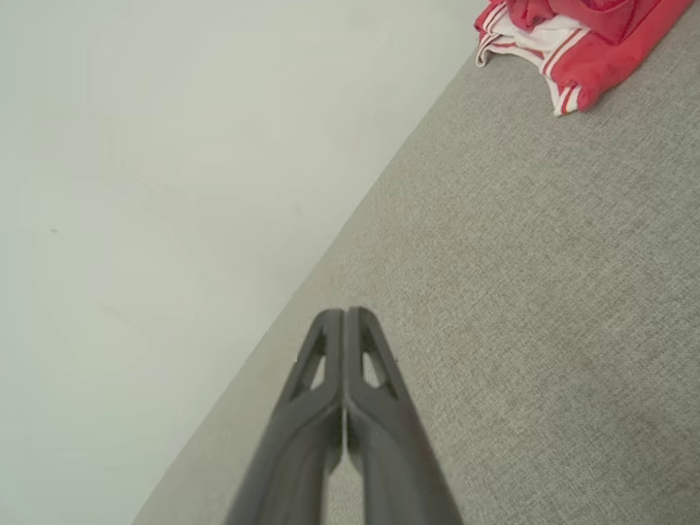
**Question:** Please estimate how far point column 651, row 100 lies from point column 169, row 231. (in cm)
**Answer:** About 56.9 cm.

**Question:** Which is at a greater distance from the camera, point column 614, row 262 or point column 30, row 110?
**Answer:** Point column 30, row 110.

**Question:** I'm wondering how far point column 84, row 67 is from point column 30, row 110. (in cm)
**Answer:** About 8.2 cm.

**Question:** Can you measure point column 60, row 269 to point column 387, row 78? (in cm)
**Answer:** About 48.6 cm.

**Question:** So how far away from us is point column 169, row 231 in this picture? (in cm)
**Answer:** About 66.1 cm.

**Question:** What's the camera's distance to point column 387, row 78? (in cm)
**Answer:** About 60.9 cm.

